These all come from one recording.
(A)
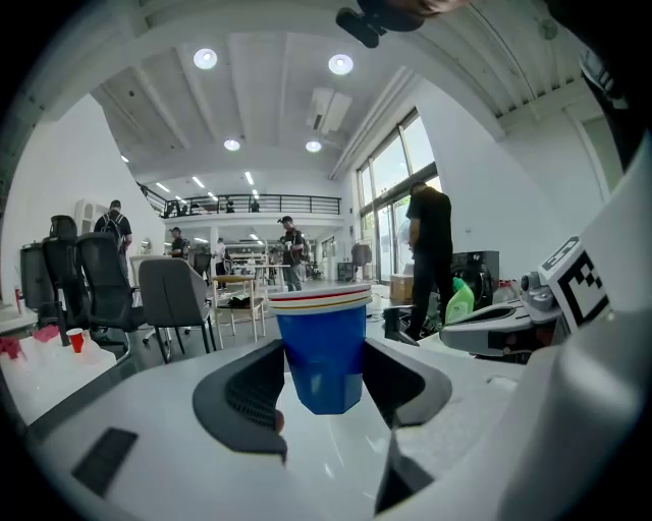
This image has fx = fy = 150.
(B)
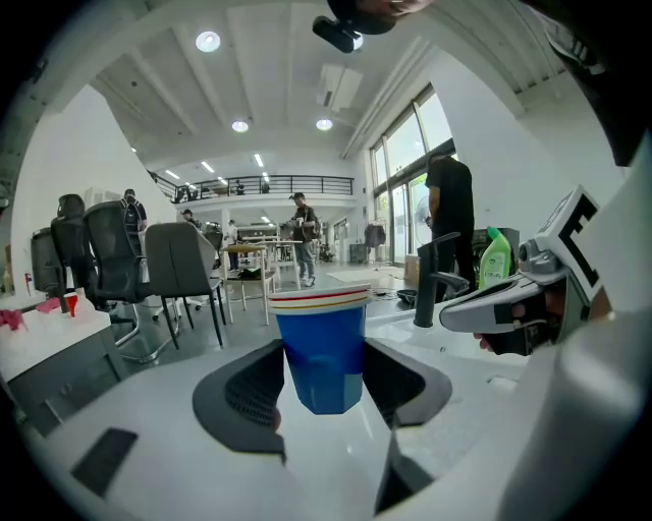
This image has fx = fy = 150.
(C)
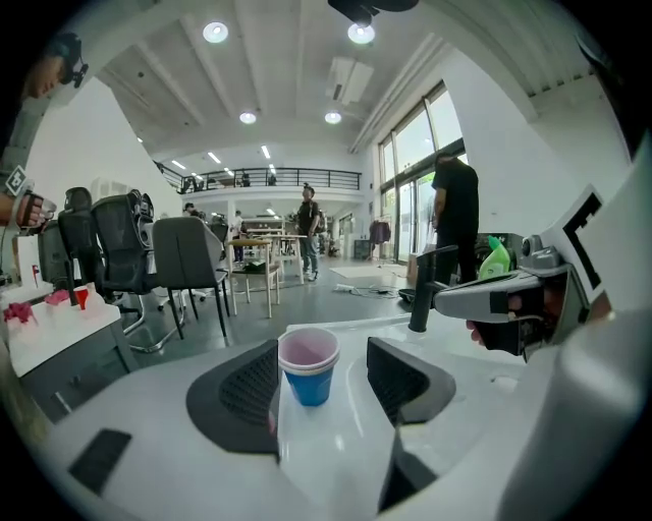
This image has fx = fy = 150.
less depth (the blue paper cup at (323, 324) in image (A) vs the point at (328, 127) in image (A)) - The blue paper cup at (323, 324) in image (A).
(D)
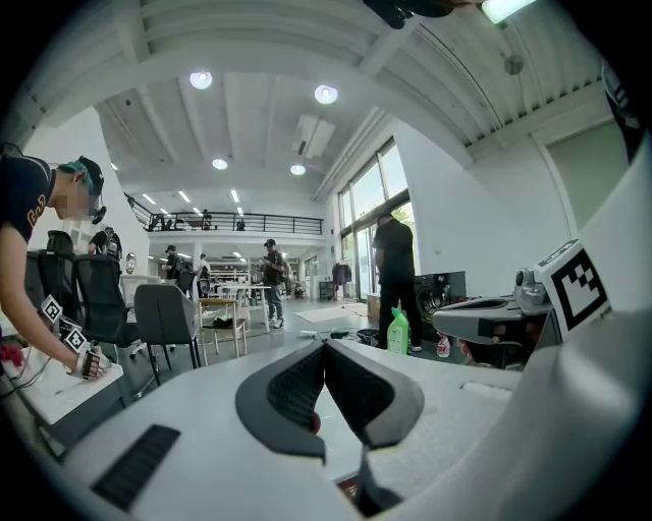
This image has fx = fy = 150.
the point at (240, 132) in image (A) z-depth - 14 ft.
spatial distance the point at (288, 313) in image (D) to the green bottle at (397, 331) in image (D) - 12 ft.
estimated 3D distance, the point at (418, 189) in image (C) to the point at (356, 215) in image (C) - 10 ft.
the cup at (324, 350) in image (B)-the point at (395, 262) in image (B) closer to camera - The cup at (324, 350) in image (B).
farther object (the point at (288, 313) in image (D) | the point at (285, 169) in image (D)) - The point at (285, 169) in image (D).
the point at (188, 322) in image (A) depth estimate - 2 ft.
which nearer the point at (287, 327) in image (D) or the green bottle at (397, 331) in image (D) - The green bottle at (397, 331) in image (D).
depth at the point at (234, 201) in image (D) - 19 ft.
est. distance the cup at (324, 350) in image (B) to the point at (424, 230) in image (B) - 12 ft.
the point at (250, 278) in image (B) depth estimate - 4 ft.
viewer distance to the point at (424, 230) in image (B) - 10 ft.
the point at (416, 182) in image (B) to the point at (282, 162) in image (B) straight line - 16 ft.
